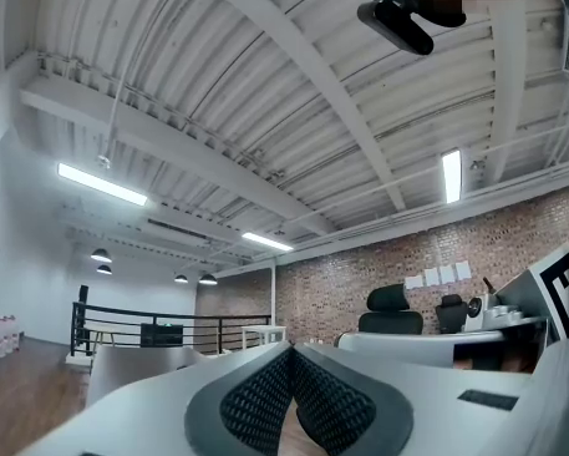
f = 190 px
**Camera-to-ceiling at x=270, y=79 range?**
1.51 m.

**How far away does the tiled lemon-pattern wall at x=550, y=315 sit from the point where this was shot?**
No tiled lemon-pattern wall in this image.

